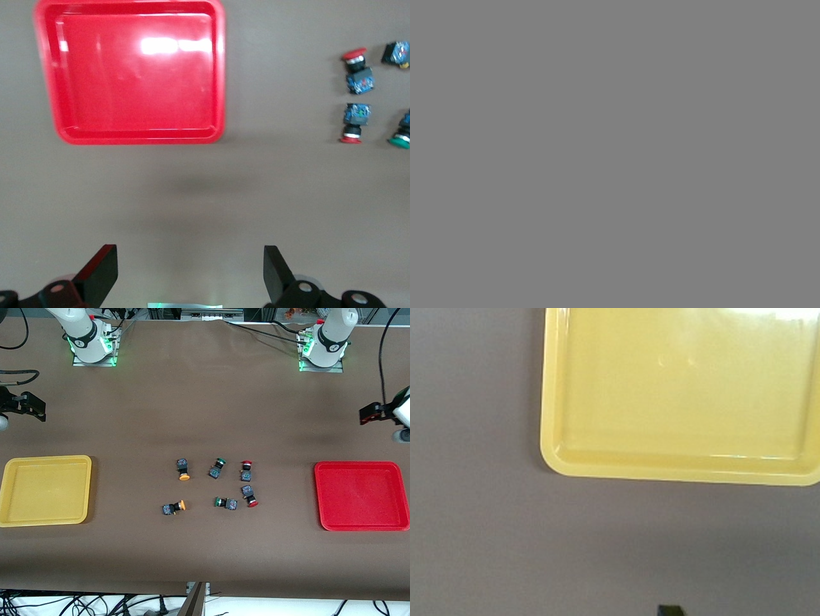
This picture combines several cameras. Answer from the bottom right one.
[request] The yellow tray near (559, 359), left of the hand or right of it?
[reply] right
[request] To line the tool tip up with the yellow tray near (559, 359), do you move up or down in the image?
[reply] up
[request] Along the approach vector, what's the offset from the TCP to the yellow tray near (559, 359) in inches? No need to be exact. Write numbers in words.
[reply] fifteen inches
